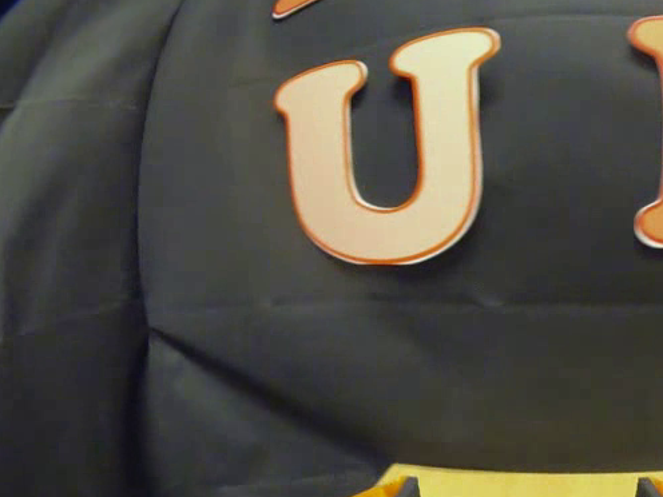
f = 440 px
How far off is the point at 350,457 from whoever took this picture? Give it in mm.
about 704 mm
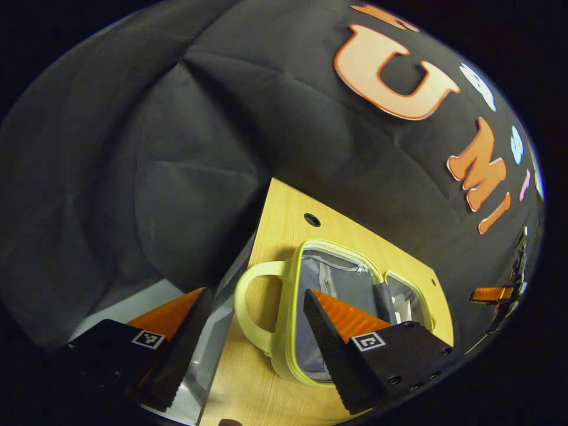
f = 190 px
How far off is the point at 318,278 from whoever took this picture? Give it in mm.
about 325 mm
